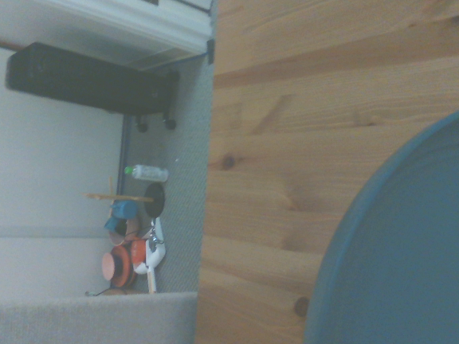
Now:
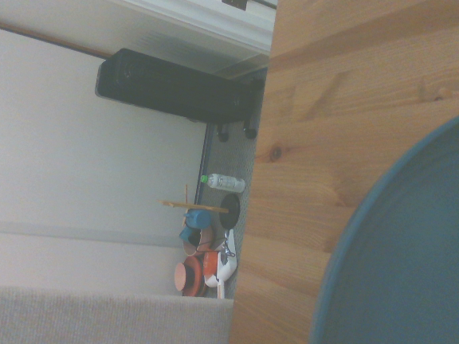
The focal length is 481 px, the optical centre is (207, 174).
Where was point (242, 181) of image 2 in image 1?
[165, 170]
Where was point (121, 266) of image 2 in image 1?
[45, 262]
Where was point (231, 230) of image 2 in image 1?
[157, 218]
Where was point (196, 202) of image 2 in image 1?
[119, 192]
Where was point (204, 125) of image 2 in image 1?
[121, 116]
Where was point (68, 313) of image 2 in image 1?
[52, 323]
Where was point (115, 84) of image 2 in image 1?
[31, 79]
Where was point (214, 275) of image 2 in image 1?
[143, 262]
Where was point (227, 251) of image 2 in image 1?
[155, 238]
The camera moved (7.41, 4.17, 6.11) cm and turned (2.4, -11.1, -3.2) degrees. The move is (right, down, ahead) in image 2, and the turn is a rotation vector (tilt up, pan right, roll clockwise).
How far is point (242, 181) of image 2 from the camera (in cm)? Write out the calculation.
In image 1: (165, 170)
Lens distortion: small
Without the rotation = (165, 170) rotated by (-2.4, 11.1, 3.2) degrees = (258, 190)
Parallax in x = 258 - 242 = 16 px
Pixels from centre = 258 - 207 = 51 px
Depth = (focal length * move right - pixels from centre * move ahead) / parallax = (481 * 7.41 - 51 * 6.11) / 16 = (3564.21 - 311.61) / 16 = 3252.6 / 16 = 203.3 cm
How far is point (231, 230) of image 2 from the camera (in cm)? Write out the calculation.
In image 1: (157, 218)
Lens distortion: small
Without the rotation = (157, 218) rotated by (-2.4, 11.1, 3.2) degrees = (247, 238)
Parallax in x = 247 - 231 = 16 px
Pixels from centre = 247 - 207 = 40 px
Depth = (focal length * move right - pixels from centre * move ahead) / parallax = (481 * 7.41 - 40 * 6.11) / 16 = (3564.21 - 244.4) / 16 = 3319.81 / 16 = 207.5 cm
